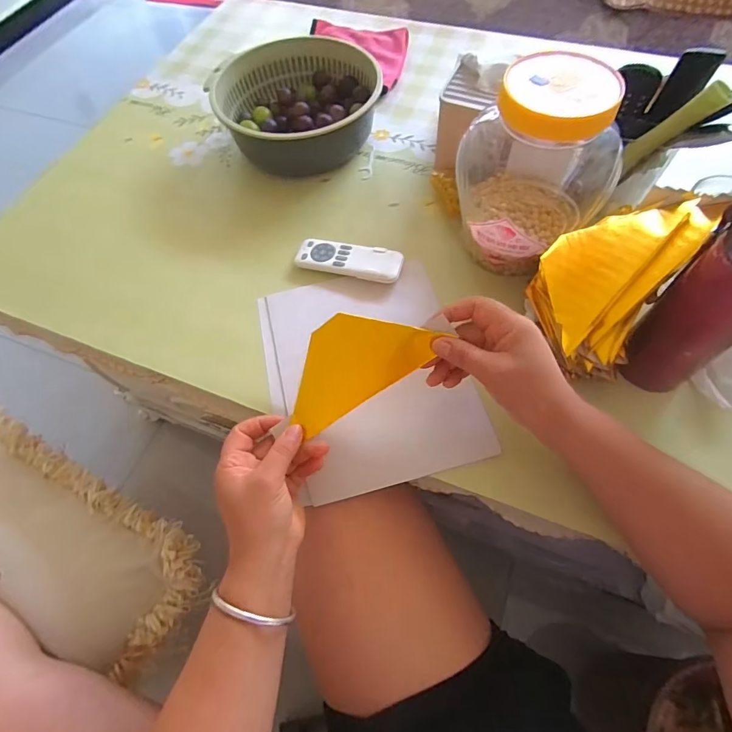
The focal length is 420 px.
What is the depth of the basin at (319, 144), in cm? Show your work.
Edge pixels: (207, 93), (381, 93)
Physical span ≈ 24.8 cm
Apparent span = 381 - 207 = 174 px
Distance from the camera = focal length × physical span / apparent span = 420 × 24.8 / 174 = 59.9 cm
